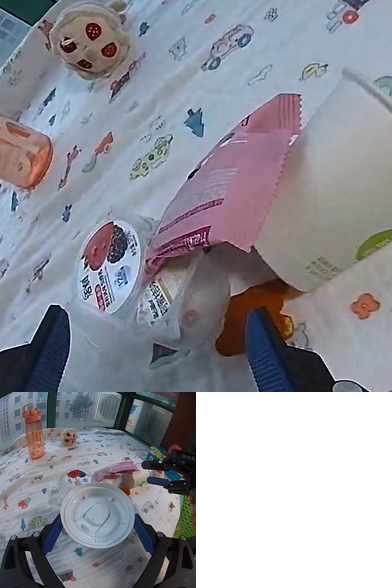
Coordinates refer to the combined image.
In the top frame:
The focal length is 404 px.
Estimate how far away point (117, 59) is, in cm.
42.3
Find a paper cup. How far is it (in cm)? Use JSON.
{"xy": [351, 187], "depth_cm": 14.2}
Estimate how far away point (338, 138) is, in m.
0.145
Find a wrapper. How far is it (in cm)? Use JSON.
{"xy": [227, 180], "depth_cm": 16.5}
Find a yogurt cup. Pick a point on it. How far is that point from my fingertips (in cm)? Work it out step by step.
Where the fingertips would meet: pixel (157, 325), depth ≈ 12.9 cm
Yogurt cup: pixel (108, 269), depth ≈ 29.2 cm
Forward = object depth − fingertip depth = 29.2 − 12.9 = 16.3 cm
Right of the fingertips ≈ -3.4 cm
Down from the fingertips ≈ 0.4 cm
Distance = √(forward² + right² + down²) = √(16.3² + (-3.4)² + 0.4²) = 16.7 cm
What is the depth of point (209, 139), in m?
0.288
